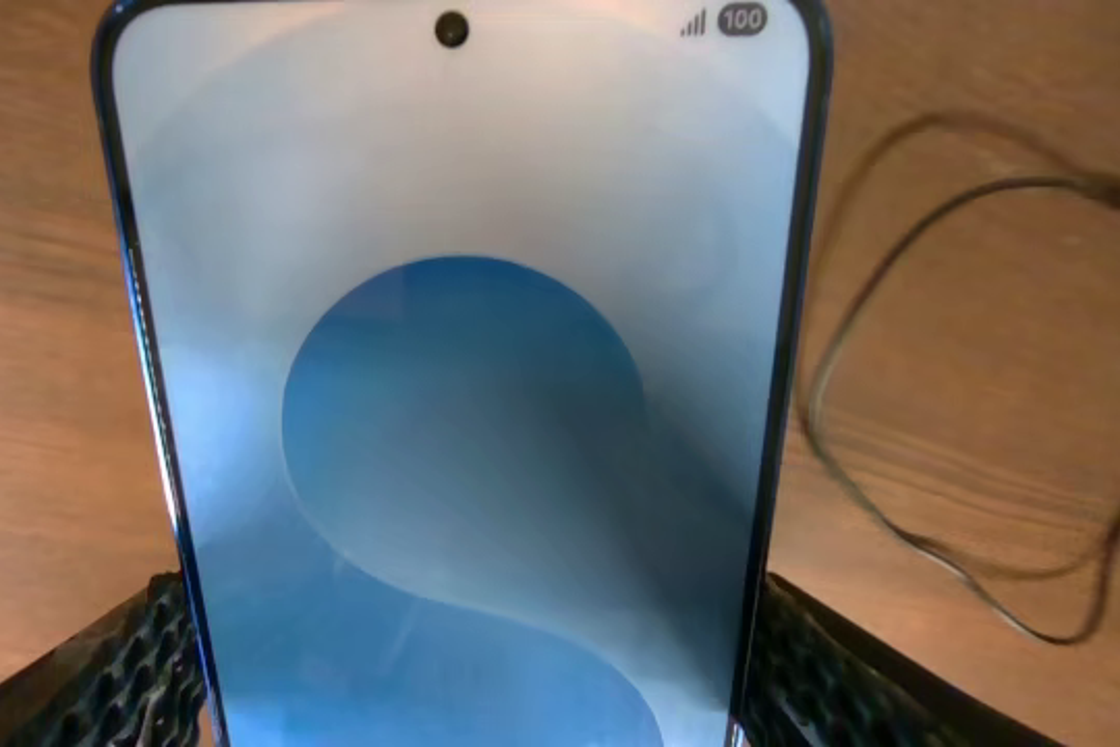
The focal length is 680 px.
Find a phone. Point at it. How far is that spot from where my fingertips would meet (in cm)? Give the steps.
Where the fingertips would meet: pixel (471, 613), depth ≈ 9.5 cm
Phone: pixel (465, 198), depth ≈ 7.0 cm
Forward = object depth − fingertip depth = 7.0 − 9.5 = -2.5 cm
Right of the fingertips ≈ 0.0 cm
Down from the fingertips ≈ -5.2 cm
Total distance = √(forward² + right² + down²) = √((-2.5)² + 0.0² + (-5.2)²) = 5.8 cm
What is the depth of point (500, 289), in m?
0.073
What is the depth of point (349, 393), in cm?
7.6
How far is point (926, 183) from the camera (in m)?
0.316
